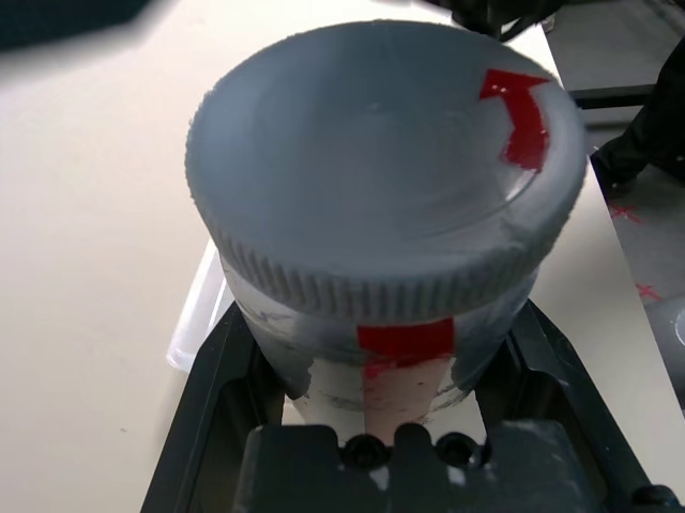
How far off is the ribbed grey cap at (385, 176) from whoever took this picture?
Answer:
Depth: 5.8 cm.
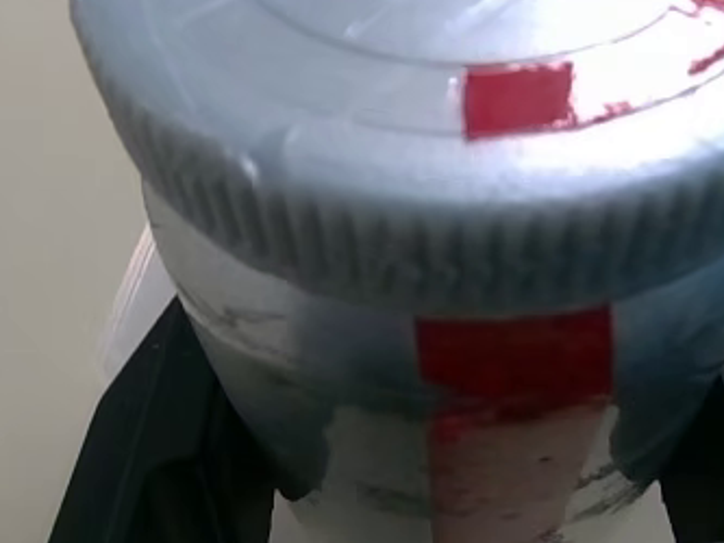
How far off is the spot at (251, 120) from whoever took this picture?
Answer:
Depth: 5.2 cm.
